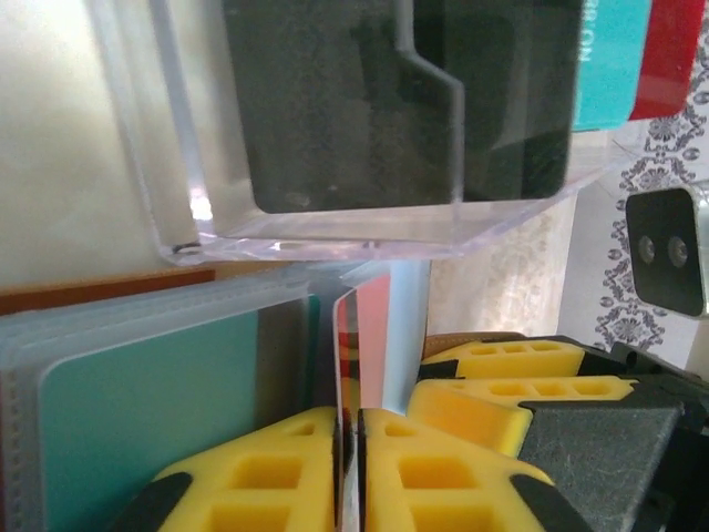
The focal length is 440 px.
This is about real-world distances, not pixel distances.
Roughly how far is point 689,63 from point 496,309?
0.564 ft

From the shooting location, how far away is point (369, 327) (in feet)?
0.362

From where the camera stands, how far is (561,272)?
0.466 m

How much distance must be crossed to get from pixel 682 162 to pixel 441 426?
0.525 meters

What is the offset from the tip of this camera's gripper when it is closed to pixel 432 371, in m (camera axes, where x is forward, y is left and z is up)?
(0.067, -0.031, -0.003)

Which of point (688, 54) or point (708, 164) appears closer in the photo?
point (688, 54)

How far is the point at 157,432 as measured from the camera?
0.063 m

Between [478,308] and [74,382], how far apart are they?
0.680 ft

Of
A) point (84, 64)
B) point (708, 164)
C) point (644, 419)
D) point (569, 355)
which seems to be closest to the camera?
point (84, 64)

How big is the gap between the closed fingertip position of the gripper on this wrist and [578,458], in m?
0.063

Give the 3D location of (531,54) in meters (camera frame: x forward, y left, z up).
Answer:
(0.065, -0.028, 0.032)

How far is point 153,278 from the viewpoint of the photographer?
0.238 ft

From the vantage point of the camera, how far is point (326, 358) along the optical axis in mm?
94

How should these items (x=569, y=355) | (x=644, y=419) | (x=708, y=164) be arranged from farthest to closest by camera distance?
(x=708, y=164) → (x=569, y=355) → (x=644, y=419)

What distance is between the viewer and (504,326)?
0.288 metres

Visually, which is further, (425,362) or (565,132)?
(425,362)

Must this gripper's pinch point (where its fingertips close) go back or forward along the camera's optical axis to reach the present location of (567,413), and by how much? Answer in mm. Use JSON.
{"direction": "forward", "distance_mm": 17}

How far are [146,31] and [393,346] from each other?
10.1 cm

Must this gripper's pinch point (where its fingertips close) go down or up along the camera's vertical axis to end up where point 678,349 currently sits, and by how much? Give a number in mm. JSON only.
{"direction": "down", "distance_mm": 59}

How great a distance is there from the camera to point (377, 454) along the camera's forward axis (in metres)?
0.069

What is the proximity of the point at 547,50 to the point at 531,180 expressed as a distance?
0.77 inches

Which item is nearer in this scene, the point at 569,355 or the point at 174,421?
the point at 174,421

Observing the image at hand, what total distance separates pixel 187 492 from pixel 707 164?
60.7 centimetres

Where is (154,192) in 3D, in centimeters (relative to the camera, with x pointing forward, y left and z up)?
(7.2, 3.2, 1.3)

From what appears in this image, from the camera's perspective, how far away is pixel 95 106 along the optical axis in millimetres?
62

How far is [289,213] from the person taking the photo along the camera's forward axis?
0.263 feet

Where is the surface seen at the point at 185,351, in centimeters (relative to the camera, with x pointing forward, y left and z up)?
(6.6, 2.5, -1.2)
